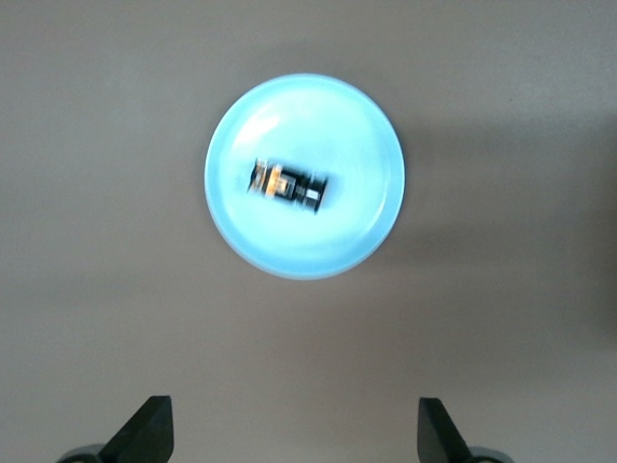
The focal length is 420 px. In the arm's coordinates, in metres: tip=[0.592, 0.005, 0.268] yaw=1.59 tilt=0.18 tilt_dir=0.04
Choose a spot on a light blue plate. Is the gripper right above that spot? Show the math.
Light blue plate: at (309, 123)
Where the gripper would land: (309, 255)
Offset right in the image ≈ 0.004 m
Offset up in the image ≈ 0.126 m
Image right, in the arm's axes = (cos(yaw), sin(yaw)) = (cos(1.59), sin(1.59)) = (-0.019, 1.000)
Image up, in the arm's axes = (-sin(yaw), cos(yaw)) = (-1.000, -0.019)
Move = offset right × image right + offset up × image up = 0.004 × (-0.019, 1.000) + 0.126 × (-1.000, -0.019) = (-0.126, 0.002) m
Goal = tip + move = (0.592, 0.005) + (-0.126, 0.002) = (0.466, 0.007) m
Distance to move = √((-0.126)² + 0.002²) = 0.126 m
Lined up (within 0.02 m)? 0.126 ≥ 0.02, so no
